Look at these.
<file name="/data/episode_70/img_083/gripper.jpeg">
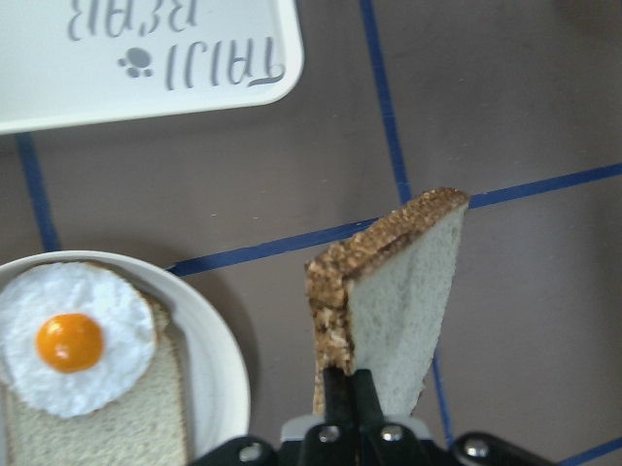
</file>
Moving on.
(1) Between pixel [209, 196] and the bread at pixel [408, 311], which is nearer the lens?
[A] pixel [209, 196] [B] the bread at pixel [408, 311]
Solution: B
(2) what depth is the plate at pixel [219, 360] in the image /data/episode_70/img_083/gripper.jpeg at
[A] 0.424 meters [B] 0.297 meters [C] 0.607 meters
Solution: B
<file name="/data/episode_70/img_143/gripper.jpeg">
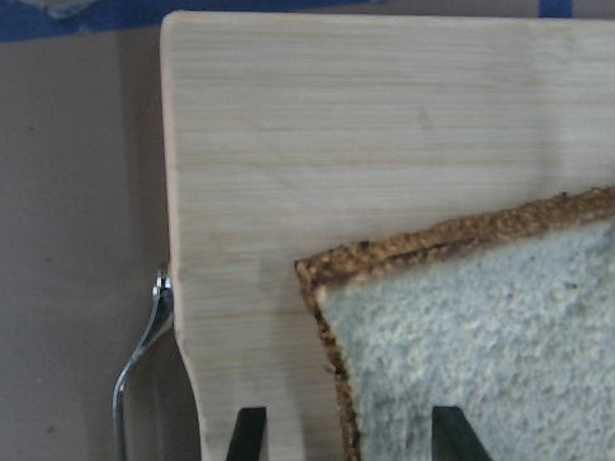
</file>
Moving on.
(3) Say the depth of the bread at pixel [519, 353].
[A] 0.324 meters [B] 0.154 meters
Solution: B
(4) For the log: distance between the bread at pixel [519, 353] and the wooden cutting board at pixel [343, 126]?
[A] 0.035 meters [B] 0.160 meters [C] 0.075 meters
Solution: C
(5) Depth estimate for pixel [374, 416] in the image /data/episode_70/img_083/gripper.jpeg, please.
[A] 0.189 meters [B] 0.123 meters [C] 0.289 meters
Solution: B
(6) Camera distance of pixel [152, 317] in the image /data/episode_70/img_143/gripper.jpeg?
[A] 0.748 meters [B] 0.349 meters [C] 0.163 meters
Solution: C
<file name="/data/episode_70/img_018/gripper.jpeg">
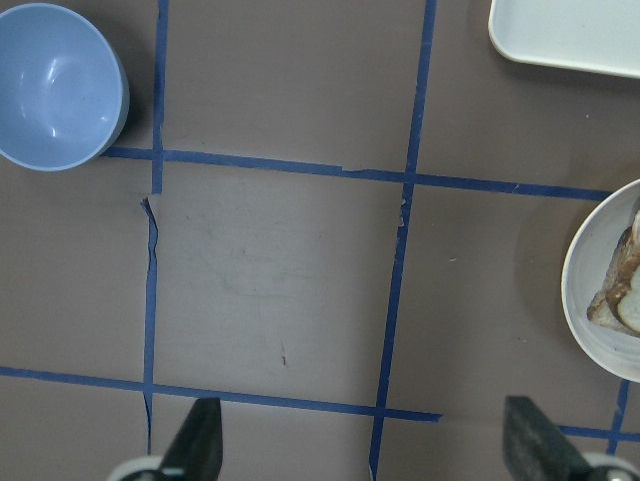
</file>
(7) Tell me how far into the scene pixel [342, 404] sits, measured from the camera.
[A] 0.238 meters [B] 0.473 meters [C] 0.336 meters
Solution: B
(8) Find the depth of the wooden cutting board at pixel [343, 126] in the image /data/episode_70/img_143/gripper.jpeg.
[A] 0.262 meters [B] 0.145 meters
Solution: B
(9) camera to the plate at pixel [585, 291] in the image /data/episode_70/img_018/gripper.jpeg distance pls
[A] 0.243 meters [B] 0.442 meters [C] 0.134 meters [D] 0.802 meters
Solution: B
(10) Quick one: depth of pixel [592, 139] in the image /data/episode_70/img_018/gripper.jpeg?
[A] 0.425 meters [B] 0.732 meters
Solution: A
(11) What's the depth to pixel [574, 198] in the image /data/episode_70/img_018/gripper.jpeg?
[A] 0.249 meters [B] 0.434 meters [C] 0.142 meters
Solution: B
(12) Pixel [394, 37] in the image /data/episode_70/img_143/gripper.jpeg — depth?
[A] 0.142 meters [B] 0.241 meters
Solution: A
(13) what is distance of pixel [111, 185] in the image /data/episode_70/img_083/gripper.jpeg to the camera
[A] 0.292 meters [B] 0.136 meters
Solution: A
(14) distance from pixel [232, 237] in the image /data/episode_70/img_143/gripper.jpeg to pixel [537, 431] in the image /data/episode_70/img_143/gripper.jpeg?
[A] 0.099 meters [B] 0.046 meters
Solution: A
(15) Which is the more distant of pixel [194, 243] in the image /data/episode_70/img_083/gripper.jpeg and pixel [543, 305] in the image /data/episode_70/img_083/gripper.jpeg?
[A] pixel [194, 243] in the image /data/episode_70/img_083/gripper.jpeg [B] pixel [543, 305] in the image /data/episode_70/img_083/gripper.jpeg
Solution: B
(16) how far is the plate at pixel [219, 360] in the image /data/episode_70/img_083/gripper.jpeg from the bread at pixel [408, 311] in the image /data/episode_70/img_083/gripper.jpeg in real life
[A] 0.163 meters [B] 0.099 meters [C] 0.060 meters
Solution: A
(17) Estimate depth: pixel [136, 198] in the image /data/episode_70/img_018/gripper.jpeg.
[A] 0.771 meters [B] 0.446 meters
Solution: B
